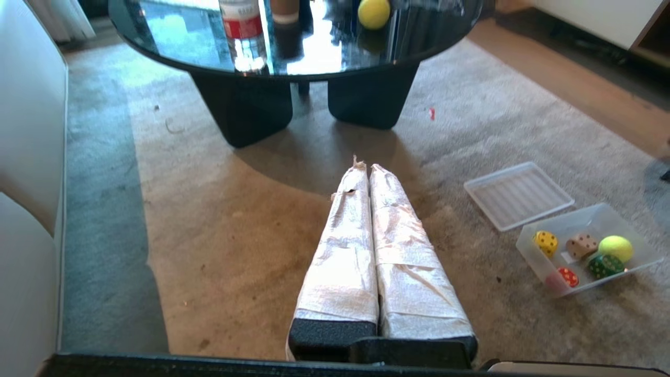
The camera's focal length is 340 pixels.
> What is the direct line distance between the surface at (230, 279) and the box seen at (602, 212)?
Close to 0.995 m.
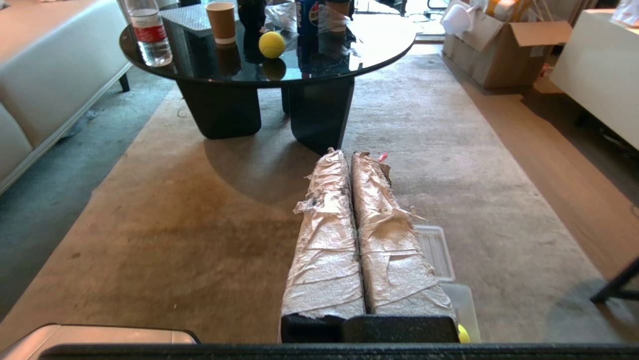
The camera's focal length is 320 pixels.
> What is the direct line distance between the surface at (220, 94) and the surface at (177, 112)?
Close to 0.429 m.
